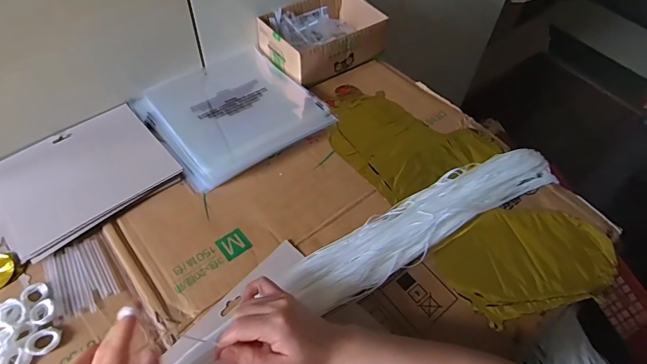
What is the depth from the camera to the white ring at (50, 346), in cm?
40.6
